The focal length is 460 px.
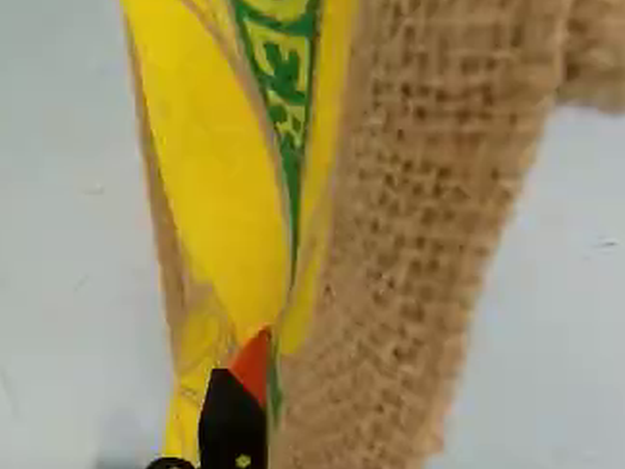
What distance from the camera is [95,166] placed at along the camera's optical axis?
559 mm

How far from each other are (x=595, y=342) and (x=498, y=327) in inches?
5.48

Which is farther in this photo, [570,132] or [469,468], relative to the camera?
[469,468]

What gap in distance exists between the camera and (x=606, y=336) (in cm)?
65.3

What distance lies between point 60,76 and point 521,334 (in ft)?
2.202

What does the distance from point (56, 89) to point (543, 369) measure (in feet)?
2.393

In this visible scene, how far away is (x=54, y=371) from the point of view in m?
0.608

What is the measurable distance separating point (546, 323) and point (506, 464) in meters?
0.230

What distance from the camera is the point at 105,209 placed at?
1.867 feet

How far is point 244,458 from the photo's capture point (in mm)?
119

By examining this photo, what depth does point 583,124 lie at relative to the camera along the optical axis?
0.585m

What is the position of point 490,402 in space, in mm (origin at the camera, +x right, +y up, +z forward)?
(254, -242, 664)

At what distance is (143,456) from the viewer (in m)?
0.643

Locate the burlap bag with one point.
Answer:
[415,165]

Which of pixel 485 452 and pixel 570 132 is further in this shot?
pixel 485 452

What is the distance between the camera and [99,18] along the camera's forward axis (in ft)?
1.730

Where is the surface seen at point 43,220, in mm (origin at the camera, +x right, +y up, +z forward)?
(-343, 17, 566)
